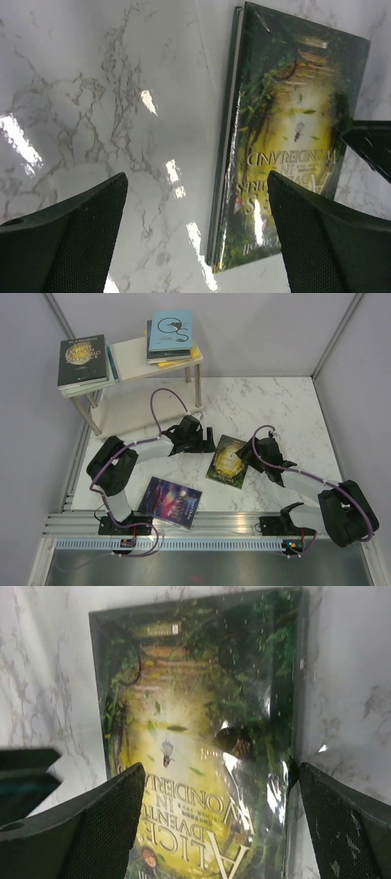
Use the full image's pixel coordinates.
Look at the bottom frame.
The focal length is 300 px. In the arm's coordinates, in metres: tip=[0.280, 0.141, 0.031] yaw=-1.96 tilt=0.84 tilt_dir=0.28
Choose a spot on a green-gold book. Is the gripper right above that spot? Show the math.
Green-gold book: at (204, 696)
Where the gripper would land: (232, 764)
Error right in the image ≈ -0.017 m
Error up in the image ≈ 0.034 m
Image right, in the arm's axes = (cos(yaw), sin(yaw)) = (cos(-1.96), sin(-1.96)) = (-0.379, -0.925)
Image up, in the arm's axes = (-sin(yaw), cos(yaw)) = (0.925, -0.379)
Move = error right · image right + error up · image up = -0.017 · (-0.379, -0.925) + 0.034 · (0.925, -0.379) = (0.038, 0.003) m
New position = tip + move = (0.280, 0.141) + (0.038, 0.003) = (0.318, 0.144) m
Distance to move = √(0.038² + 0.003²) = 0.038 m
Lined up (within 0.02 m)? 0.038 ≥ 0.02, so no
